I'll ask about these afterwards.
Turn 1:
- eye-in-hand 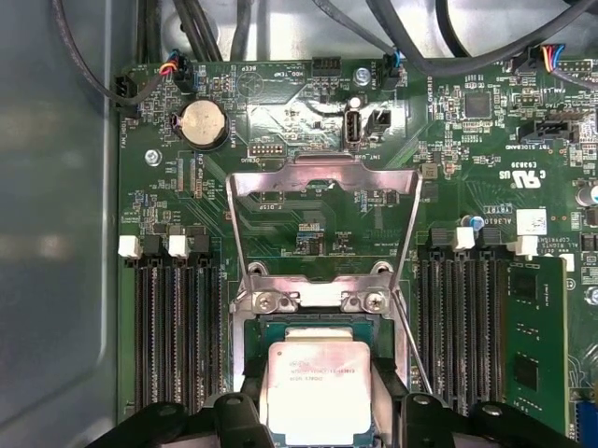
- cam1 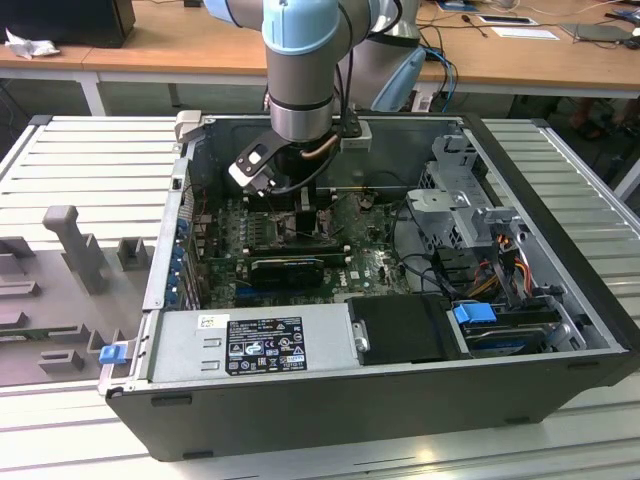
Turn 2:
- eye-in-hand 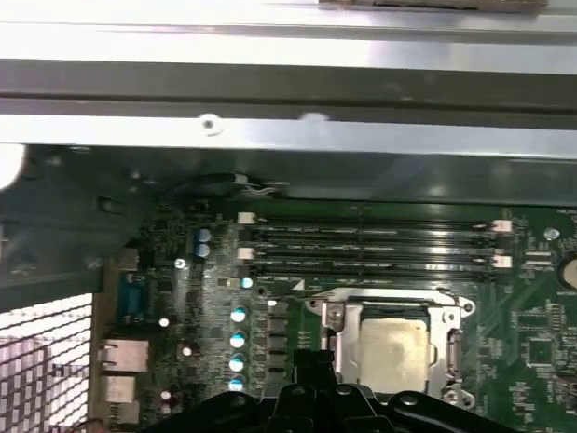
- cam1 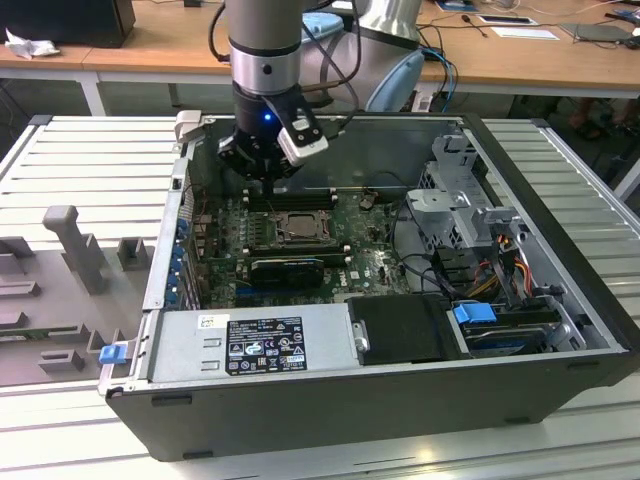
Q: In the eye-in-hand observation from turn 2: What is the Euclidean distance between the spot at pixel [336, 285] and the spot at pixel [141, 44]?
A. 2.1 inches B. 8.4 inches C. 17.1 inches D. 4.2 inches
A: B
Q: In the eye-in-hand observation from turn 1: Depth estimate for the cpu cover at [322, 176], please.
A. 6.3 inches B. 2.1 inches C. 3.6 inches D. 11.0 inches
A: A
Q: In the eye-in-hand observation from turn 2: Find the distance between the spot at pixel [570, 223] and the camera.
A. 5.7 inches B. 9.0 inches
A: B
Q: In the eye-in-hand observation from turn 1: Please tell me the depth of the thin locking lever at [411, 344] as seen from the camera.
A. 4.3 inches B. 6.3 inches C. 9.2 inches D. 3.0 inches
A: B
